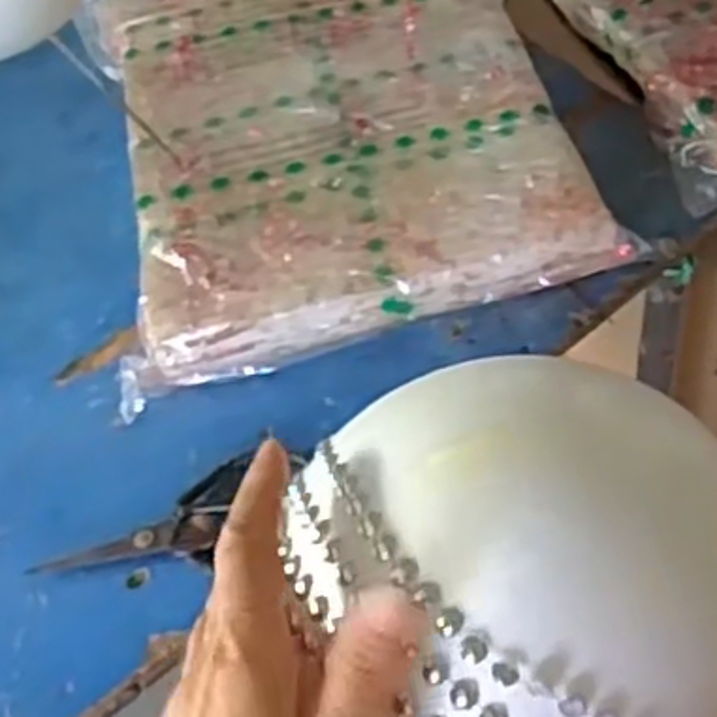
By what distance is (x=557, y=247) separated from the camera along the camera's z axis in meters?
0.80

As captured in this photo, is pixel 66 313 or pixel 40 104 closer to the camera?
pixel 66 313

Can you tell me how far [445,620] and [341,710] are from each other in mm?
40

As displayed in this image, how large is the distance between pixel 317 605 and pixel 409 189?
0.55m

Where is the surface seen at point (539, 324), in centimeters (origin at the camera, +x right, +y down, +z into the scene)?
(14.1, -2.7, 82.1)

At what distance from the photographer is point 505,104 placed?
90.1 centimetres

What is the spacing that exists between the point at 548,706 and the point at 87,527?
52.7 centimetres

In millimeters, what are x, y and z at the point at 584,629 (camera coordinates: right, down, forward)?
(66, 78, 309)

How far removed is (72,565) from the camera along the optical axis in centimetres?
76.5

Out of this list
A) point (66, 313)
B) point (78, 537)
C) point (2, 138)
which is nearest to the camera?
point (78, 537)

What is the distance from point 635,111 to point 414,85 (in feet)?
0.68

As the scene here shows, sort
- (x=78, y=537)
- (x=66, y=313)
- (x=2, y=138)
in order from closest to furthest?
(x=78, y=537) < (x=66, y=313) < (x=2, y=138)

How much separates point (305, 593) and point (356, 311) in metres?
0.47

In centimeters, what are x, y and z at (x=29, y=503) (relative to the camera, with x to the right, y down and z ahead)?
(-21.8, 9.6, 79.6)

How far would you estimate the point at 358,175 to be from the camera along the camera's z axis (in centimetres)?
86.6

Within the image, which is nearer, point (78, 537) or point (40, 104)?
point (78, 537)

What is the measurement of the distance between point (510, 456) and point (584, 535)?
0.111 ft

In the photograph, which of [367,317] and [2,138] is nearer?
[367,317]

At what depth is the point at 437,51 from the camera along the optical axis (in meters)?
0.95

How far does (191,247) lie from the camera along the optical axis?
850 millimetres

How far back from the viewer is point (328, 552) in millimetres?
347

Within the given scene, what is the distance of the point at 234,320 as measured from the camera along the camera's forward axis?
31.45 inches

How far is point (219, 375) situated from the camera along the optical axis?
2.698 feet
